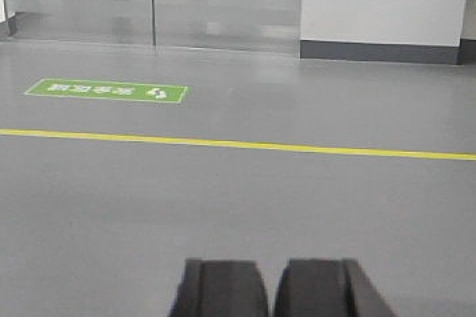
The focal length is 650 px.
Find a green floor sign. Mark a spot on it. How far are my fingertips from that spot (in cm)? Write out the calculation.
Where the fingertips would meet: at (276, 293), depth ≈ 12.0 cm
Green floor sign: at (163, 93), depth ≈ 320.3 cm
Ahead = object depth − fingertip depth = 320.3 − 12.0 = 308.3 cm
Right of the fingertips ≈ -55.0 cm
Down from the fingertips ≈ -20.9 cm
Total distance = √(ahead² + right² + down²) = √(308.3² + (-55.0)² + (-20.9)²) = 313.9 cm
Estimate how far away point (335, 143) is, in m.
2.695
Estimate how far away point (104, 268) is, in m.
1.790
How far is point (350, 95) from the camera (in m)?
3.292
